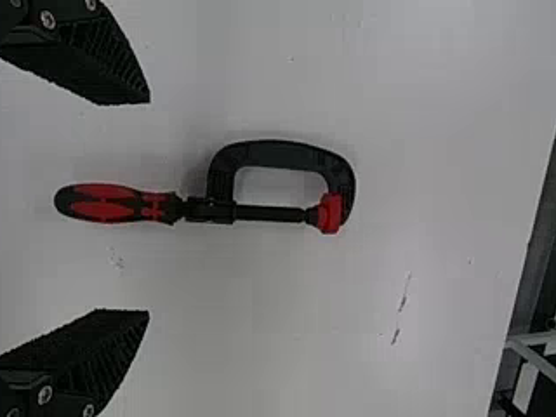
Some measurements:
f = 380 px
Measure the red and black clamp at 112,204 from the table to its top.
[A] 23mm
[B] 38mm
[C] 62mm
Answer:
B
